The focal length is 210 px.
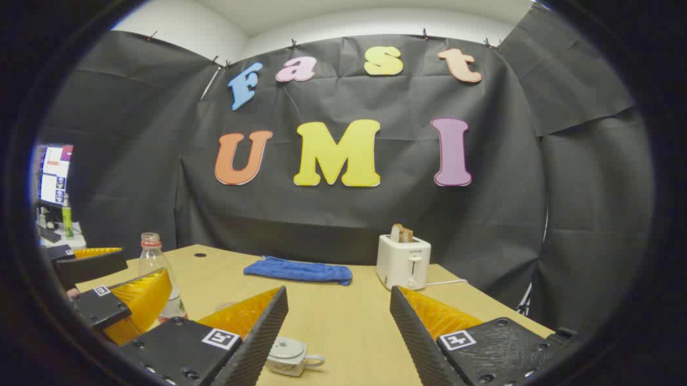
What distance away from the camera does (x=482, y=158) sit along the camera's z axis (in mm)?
675

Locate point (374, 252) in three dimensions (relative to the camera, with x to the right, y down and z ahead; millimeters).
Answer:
(118, 258, 763)

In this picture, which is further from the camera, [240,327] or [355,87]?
[355,87]

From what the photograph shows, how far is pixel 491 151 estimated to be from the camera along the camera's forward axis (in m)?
0.666

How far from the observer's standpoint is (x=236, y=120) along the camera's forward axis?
981 mm

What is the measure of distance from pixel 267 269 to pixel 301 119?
28.86 inches

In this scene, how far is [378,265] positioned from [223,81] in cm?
159.0

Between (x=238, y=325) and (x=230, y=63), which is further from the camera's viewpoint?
(x=230, y=63)

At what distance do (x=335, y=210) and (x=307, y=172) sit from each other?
0.711ft

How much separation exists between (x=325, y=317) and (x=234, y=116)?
3.811ft

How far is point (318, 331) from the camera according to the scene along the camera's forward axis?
1.064ft

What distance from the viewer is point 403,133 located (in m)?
0.776

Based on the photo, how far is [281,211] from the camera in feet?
2.727

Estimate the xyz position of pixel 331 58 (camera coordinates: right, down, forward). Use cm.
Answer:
(-6.3, -83.7, 91.6)

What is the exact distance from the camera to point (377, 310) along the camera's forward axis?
16.75 inches

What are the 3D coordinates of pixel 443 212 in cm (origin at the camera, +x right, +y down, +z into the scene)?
(37.8, 8.2, 72.1)

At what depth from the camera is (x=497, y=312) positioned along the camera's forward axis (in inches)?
12.42

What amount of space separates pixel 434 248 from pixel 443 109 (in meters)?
0.651

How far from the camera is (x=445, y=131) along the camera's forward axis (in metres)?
0.710

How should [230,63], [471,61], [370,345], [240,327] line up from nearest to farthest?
[240,327]
[370,345]
[471,61]
[230,63]

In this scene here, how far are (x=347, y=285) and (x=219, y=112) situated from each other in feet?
4.116

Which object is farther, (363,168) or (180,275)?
(363,168)

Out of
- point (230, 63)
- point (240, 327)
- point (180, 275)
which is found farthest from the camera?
point (230, 63)
